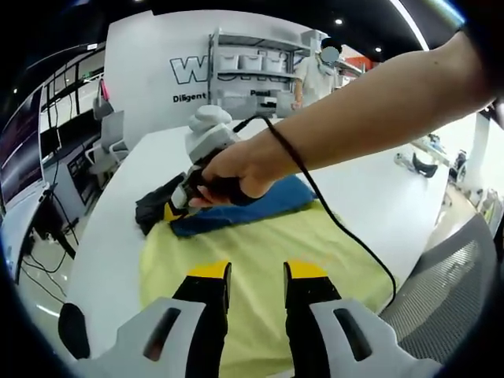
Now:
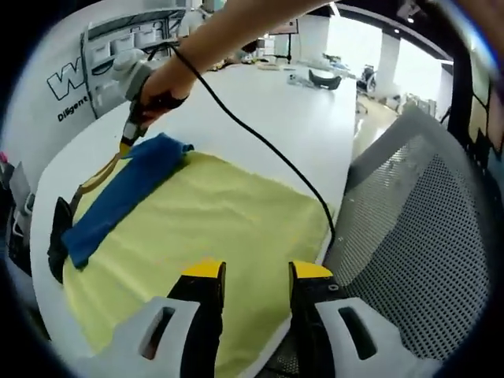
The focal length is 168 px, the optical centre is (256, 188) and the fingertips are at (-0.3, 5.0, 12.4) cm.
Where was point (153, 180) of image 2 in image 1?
[283, 208]
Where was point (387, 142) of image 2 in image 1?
[453, 242]
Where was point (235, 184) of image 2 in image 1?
[343, 239]
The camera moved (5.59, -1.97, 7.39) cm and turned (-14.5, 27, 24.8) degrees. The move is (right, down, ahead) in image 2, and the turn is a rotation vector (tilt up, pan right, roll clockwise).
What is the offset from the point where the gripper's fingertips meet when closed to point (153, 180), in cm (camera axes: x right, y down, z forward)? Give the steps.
Same point in image 1: (283, 208)
Lens distortion: too large to triangulate
Depth ~ 22.2 cm
Right of the camera ~ -15.6 cm
Down from the camera ~ -1.2 cm
Offset = (right, down, depth) - fingertips = (-15.6, -1.2, 22.2) - (-0.3, 5.0, 12.4) = (-15.3, -6.2, 9.8) cm
Between the fingers? no
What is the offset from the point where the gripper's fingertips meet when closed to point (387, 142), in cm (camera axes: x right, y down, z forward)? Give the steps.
Same point in image 1: (453, 242)
Lens distortion: too large to triangulate
Depth ~ 19.7 cm
Right of the camera ~ 20.7 cm
Down from the camera ~ -7.4 cm
Offset = (right, down, depth) - fingertips = (20.7, -7.4, 19.7) - (-0.3, 5.0, 12.4) = (21.0, -12.4, 7.3) cm
Between the fingers? no
